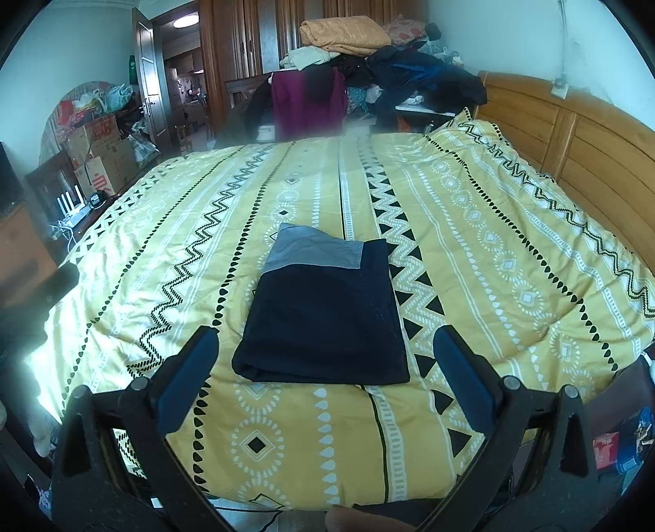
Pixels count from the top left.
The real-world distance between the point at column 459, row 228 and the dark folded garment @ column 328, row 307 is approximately 41.8 cm.
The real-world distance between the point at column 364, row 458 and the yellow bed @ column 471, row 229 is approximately 56.8 cm.
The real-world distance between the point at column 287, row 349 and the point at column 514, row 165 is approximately 91.9 cm.
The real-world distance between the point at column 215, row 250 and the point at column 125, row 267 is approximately 27.6 cm.
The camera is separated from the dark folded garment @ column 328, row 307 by 40.0 cm.
